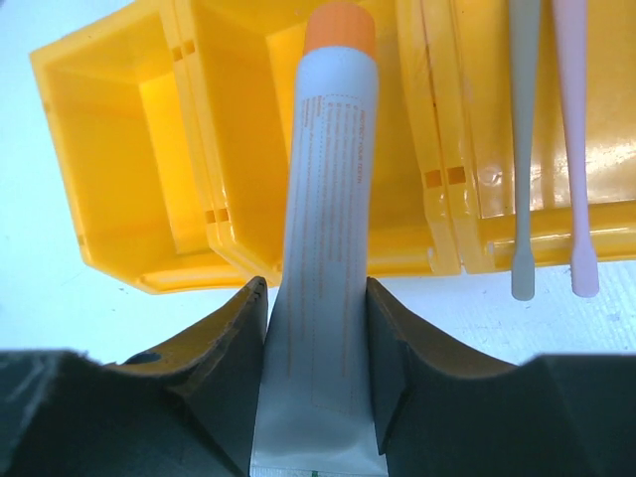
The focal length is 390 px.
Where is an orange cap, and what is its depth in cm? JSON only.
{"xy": [339, 24], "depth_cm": 13.6}
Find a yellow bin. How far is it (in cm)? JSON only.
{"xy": [169, 94], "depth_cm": 29.9}
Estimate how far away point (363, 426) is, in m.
0.11
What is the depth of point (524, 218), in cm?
18.2
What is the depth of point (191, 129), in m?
0.21
